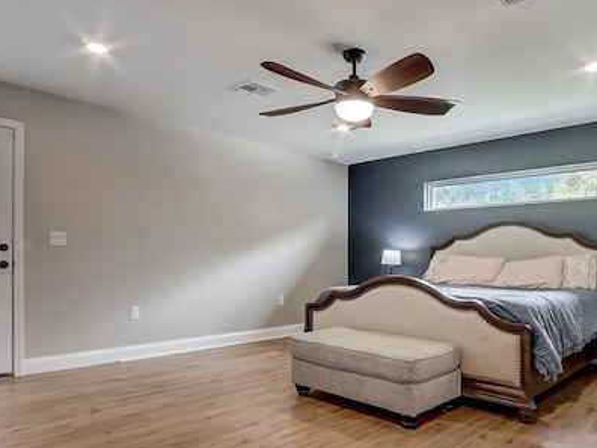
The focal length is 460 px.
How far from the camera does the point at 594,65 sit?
3.16m

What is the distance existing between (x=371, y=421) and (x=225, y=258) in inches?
121

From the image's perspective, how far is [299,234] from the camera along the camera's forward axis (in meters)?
6.19

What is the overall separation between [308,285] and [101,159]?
2.94m

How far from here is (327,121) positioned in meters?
4.77

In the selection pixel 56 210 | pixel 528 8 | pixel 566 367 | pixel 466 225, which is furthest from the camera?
pixel 466 225

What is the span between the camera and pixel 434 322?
3.16 m

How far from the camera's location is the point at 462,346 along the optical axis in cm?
299

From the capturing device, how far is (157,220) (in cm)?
497

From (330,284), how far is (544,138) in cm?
338

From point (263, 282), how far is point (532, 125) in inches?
140

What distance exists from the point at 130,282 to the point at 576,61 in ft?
14.2

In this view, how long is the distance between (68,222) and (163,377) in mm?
1661

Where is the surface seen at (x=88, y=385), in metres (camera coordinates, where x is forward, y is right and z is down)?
(3.78, -1.63, 1.28)

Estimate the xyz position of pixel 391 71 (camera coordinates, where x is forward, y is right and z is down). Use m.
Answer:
(2.69, 0.55, -0.87)

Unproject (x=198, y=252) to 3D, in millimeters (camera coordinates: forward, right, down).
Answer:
(5236, -1077, 331)

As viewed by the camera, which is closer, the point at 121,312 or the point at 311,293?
the point at 121,312

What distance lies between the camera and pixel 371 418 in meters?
2.82

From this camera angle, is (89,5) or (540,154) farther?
(540,154)

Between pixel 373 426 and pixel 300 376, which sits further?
pixel 300 376

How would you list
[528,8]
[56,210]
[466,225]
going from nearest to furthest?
[528,8] < [56,210] < [466,225]

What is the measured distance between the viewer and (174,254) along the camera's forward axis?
5.06m

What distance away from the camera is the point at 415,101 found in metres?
3.06
